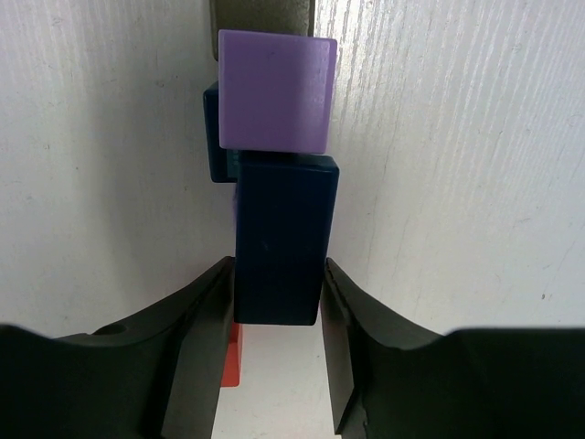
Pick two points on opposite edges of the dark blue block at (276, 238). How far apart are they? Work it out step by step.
Real size: about 2.9 cm
Edges: (236, 237), (327, 240)
Size in pixels = sqrt((327 - 236)^2 + (240 - 237)^2) = 91 px
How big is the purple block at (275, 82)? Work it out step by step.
Real size: about 2.9 cm
Edges: (271, 150), (278, 34)
Size in pixels = sqrt((278 - 271)^2 + (150 - 34)^2) = 116 px
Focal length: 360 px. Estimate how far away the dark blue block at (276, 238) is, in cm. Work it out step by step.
Distance = focal length * real size / size in pixels = 360 * 2.9 / 91 = 11.5 cm
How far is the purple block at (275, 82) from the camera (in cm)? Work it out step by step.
Distance = focal length * real size / size in pixels = 360 * 2.9 / 116 = 9.0 cm
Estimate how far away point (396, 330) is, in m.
0.075
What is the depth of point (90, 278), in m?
0.166
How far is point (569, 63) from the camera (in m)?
0.137
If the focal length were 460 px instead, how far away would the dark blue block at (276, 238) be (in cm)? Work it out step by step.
Distance = focal length * real size / size in pixels = 460 * 2.9 / 91 = 14.7 cm
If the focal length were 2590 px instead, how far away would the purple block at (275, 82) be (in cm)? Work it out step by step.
Distance = focal length * real size / size in pixels = 2590 * 2.9 / 116 = 64.8 cm
